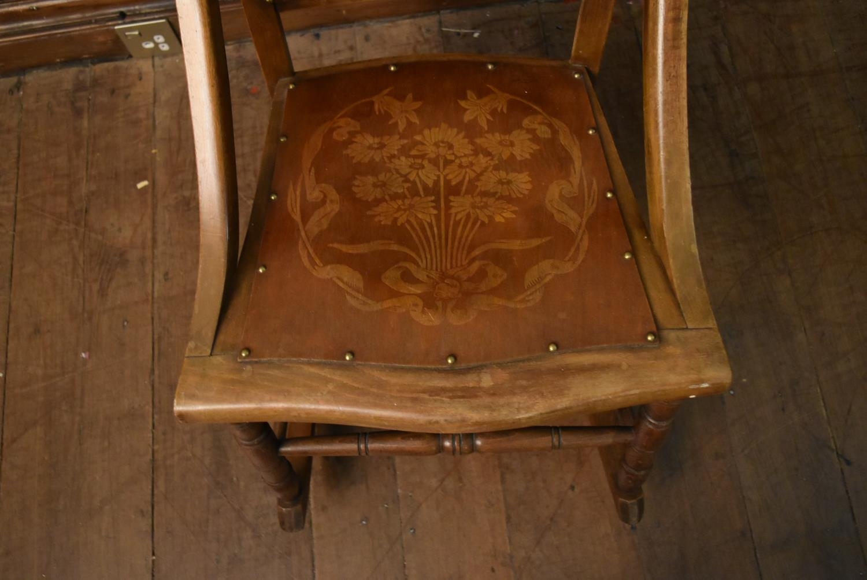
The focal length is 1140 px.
Any idea how wide the chair seat at column 444, row 263 is? In millimeters, please. Roughly is fine. 352 millimeters wide.
Next: overall length of the turned stretcher rail at column 459, row 442. In millimeters, please. Roughly is fine. 328 millimeters.
